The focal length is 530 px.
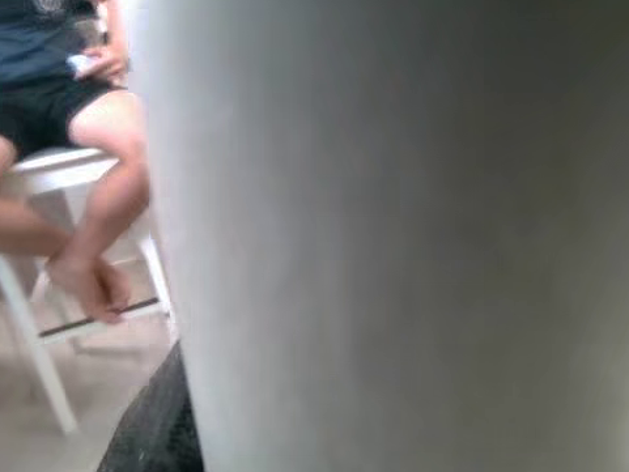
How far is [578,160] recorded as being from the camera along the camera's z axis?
0.150 ft

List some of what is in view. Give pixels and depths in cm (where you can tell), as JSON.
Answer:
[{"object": "leg", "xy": [421, 241], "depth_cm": 4.9}, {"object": "white stool", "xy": [56, 187]}]

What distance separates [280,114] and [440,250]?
0.062 ft

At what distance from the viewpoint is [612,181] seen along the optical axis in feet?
0.15

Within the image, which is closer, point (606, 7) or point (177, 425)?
point (606, 7)

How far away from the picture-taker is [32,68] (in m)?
1.05

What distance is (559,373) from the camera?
0.05 meters

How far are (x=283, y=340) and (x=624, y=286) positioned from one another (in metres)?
0.03

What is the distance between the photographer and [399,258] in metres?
0.05

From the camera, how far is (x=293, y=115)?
4.8cm

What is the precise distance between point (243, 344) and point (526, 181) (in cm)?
3.3

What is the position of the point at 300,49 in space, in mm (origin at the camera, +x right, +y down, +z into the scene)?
(-1, -16, 46)

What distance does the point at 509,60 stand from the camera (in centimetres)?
4.3

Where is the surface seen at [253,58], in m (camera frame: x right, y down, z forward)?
(-0.005, -0.016, 0.047)

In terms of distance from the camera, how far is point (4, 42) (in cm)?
104.1

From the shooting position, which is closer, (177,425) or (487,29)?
(487,29)

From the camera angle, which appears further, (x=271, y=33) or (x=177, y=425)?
(x=177, y=425)
